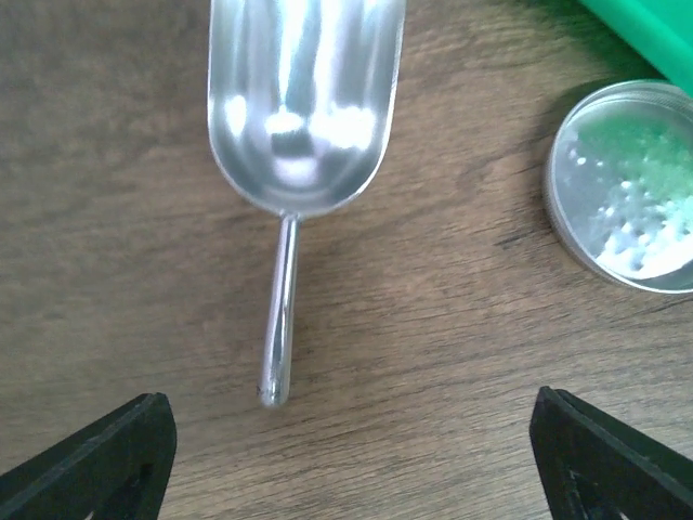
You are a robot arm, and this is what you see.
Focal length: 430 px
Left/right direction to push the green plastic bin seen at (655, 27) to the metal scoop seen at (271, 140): left.
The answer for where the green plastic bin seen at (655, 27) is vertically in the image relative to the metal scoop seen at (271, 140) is up.
